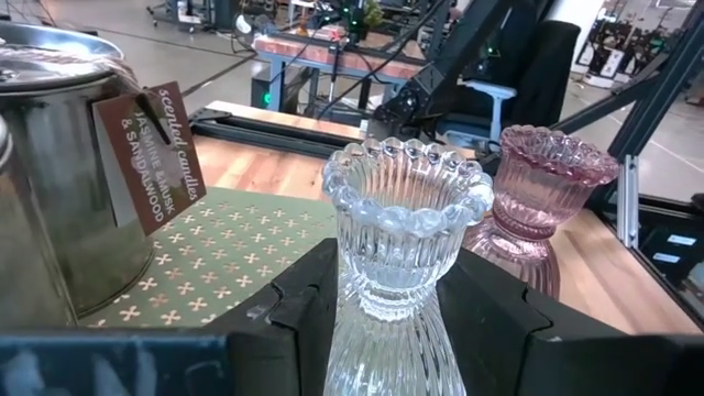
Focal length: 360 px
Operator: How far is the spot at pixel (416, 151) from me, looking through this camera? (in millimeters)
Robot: ~103 mm
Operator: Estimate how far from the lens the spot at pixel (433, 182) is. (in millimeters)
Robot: ~102 mm
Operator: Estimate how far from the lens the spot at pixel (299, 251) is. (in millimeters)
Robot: ~187 mm
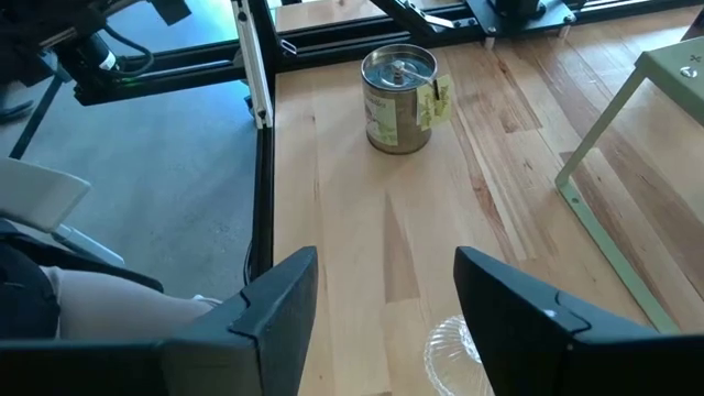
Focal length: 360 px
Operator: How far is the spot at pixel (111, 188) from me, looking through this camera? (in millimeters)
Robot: ~1532 mm
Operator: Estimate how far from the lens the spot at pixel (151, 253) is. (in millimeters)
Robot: ~1326 mm
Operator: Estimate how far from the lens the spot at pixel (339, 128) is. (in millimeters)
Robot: ~442 mm
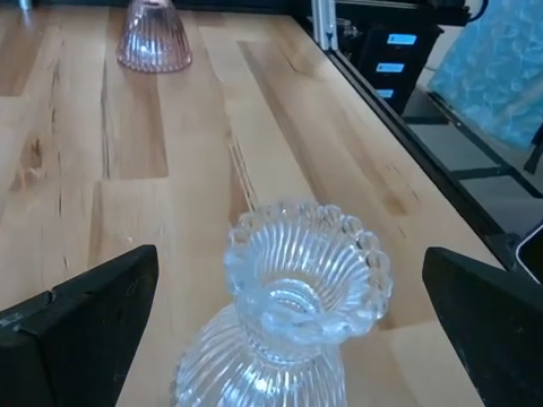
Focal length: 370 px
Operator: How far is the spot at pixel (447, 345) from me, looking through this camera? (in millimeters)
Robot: ~176 mm
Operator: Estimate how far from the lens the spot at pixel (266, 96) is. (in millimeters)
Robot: ~324 mm
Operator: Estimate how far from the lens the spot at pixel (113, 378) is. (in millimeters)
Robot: ~81 mm
